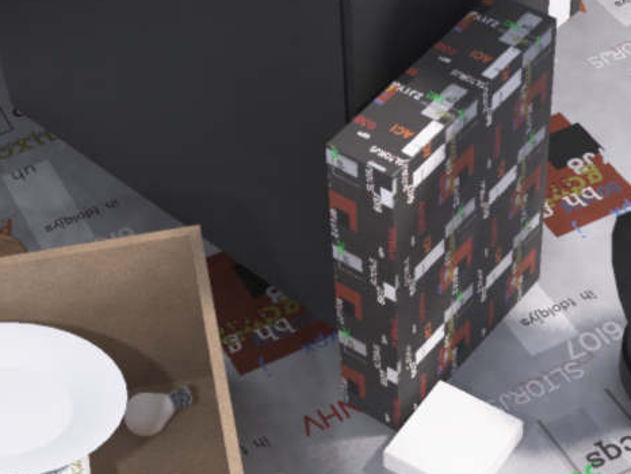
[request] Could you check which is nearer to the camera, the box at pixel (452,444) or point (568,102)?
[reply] box at pixel (452,444)
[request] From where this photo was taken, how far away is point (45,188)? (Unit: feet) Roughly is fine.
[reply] 5
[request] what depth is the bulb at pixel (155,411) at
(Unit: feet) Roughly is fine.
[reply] 4
